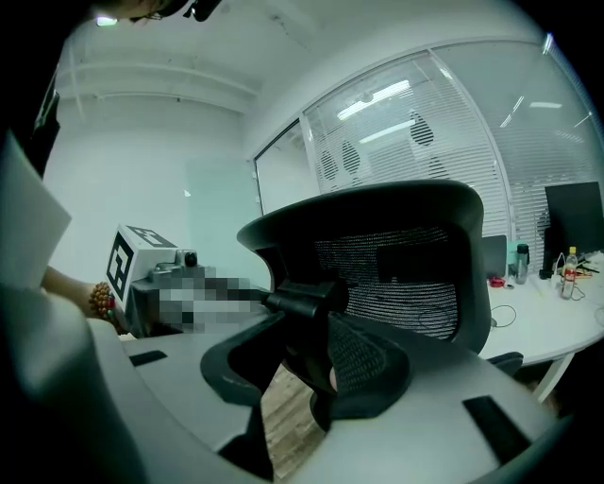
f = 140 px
> Is point (x=403, y=136) more in the foreground than point (x=276, y=181)? Write 1 for yes and 0 for no.
1
> Checking: how far is point (x=207, y=232) from my camera right now (meters)? A rough figure will do.
1.5
> Point (x=191, y=196): less than 1 meter from camera? Write 1 for yes and 0 for no.
0
> Give me the depth of point (x=206, y=191). In meters, please. A rough figure will do.
1.5
> Which object, point (x=201, y=216) or point (x=329, y=127), has more distance to the camera?
point (x=201, y=216)
> Between point (x=206, y=191) and point (x=207, y=232), what's the distance (meters)? A rough figure will do.
0.5
